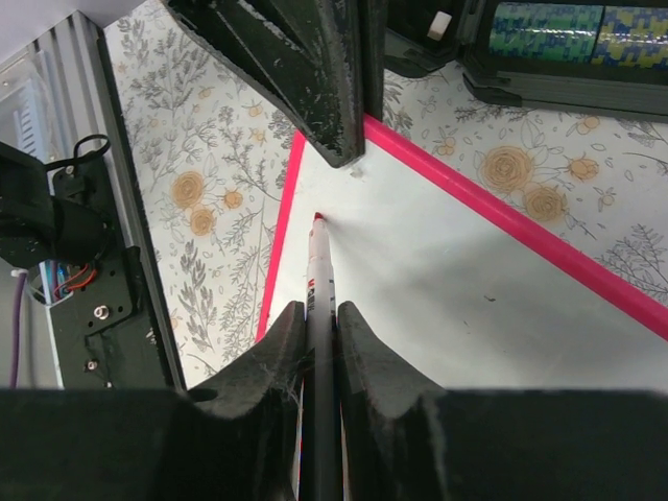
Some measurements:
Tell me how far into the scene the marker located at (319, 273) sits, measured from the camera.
approx. 0.159 meters
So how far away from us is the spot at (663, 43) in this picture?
approx. 0.290 meters
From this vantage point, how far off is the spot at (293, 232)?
approx. 0.221 meters
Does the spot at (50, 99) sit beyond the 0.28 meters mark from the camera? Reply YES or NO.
YES
